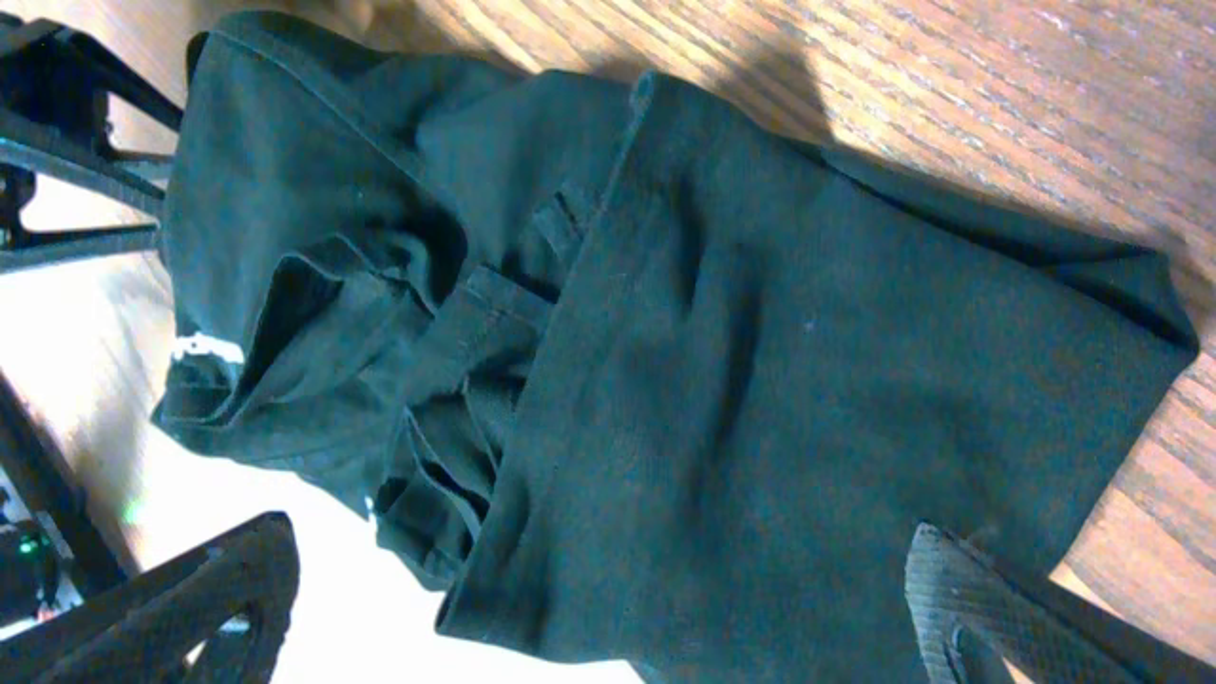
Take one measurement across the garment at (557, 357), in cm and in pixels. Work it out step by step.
Physical size ≈ 35.8 cm
Opposite edges: (173, 279), (1113, 470)
Apparent size = √((1113 - 173)² + (470 - 279)²) = 959 px
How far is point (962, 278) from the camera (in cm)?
18.1
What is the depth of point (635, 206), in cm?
19.7
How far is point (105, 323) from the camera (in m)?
0.410
